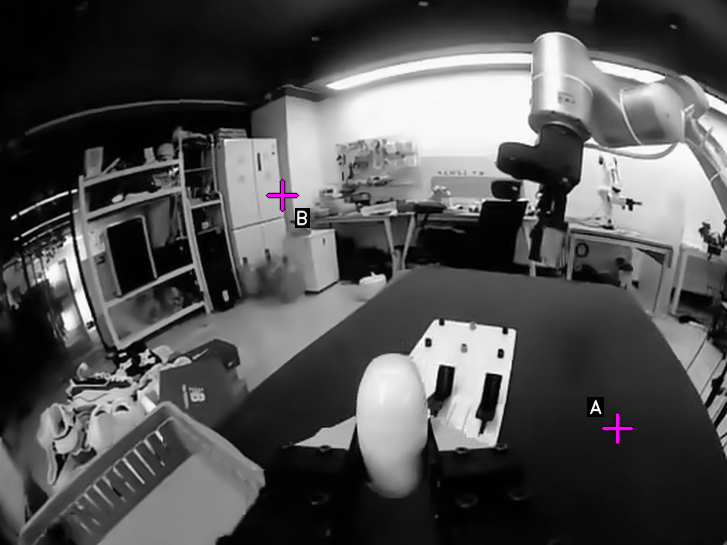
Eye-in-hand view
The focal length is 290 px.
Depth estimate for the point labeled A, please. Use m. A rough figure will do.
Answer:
Approximately 0.2 metres.
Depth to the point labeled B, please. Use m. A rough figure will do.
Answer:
Approximately 3.7 metres.
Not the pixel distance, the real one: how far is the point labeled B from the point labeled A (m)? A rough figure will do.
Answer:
Approximately 3.9 metres.
